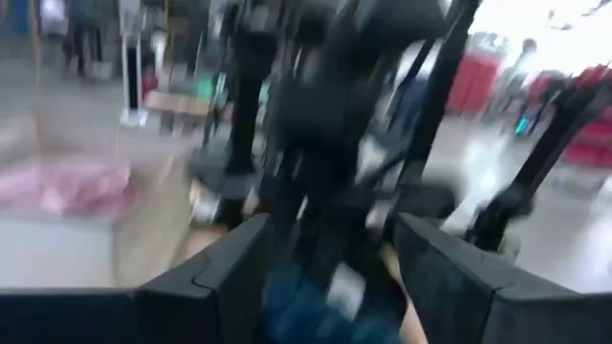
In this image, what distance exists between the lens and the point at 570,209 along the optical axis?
3.43 metres

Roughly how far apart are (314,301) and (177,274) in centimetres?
14.8

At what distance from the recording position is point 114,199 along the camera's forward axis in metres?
0.49

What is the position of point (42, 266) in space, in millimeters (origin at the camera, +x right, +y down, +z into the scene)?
(-278, 96, 320)

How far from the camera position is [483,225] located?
727 mm

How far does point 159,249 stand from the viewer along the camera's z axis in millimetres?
438

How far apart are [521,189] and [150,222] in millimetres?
704

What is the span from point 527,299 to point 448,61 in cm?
56.9

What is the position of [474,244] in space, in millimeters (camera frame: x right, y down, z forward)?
(406, 169, 749)

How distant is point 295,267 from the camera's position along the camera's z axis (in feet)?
0.67

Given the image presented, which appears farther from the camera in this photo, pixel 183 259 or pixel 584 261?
pixel 584 261

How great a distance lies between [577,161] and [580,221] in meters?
1.17

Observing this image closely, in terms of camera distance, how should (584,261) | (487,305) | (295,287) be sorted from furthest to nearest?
(584,261) > (295,287) > (487,305)

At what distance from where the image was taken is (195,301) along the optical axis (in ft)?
0.17

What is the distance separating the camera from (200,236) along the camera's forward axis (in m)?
0.64

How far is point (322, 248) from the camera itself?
0.670ft

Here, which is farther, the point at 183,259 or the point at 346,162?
the point at 183,259

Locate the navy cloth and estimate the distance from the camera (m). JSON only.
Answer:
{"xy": [316, 301], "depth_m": 0.195}
